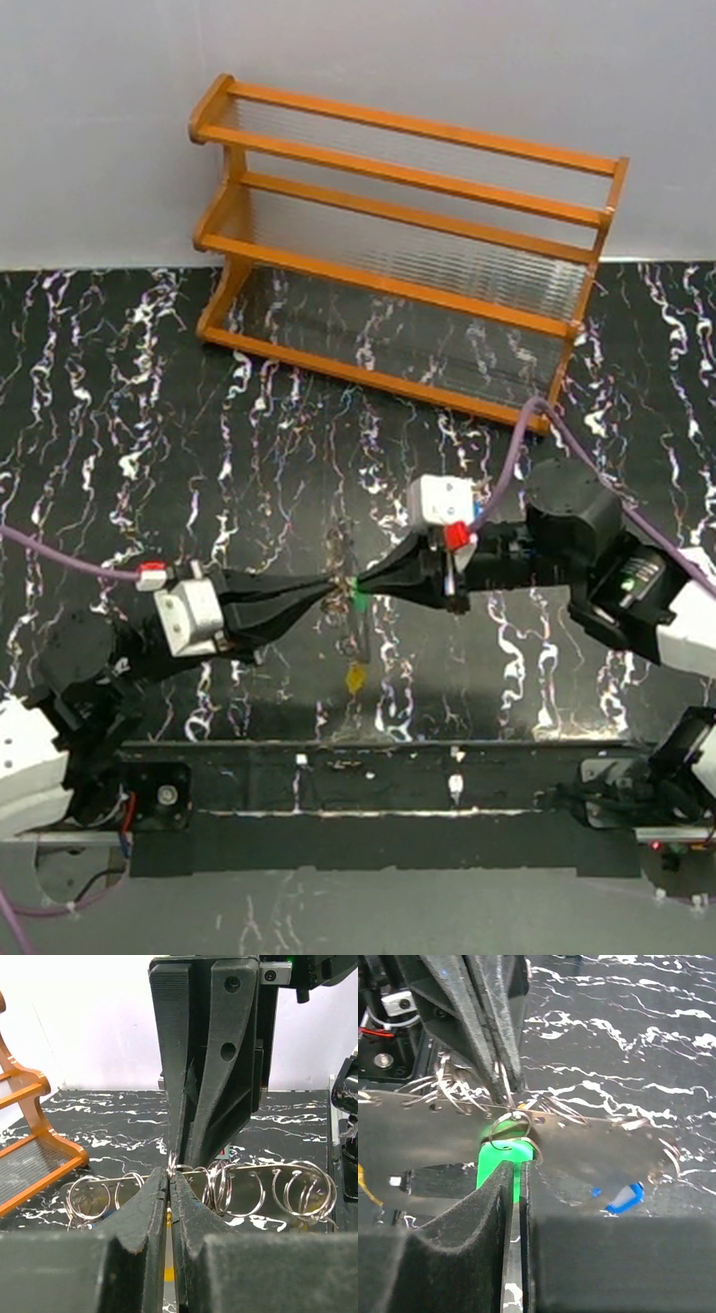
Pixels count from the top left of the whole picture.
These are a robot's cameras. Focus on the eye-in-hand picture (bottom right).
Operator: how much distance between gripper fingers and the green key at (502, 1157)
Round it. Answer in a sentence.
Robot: The green key at (502, 1157) is located 0.01 meters from the end effector's fingertips.
